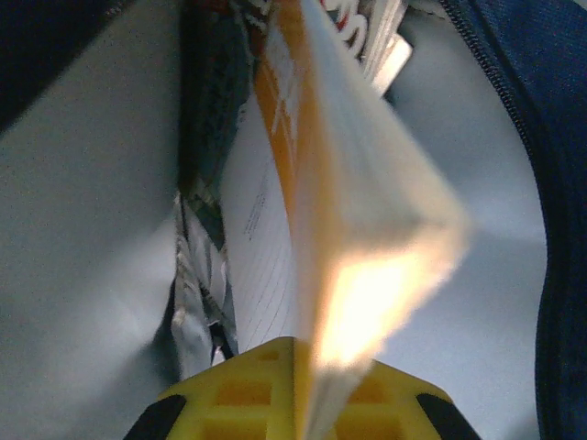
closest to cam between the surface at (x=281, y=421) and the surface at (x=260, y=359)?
the surface at (x=281, y=421)
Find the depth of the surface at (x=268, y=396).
68 millimetres
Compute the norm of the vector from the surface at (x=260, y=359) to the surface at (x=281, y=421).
22 millimetres
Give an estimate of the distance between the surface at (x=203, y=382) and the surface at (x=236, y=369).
7 millimetres
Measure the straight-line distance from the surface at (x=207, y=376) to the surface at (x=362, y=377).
30 millimetres
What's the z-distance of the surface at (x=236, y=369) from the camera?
73 millimetres
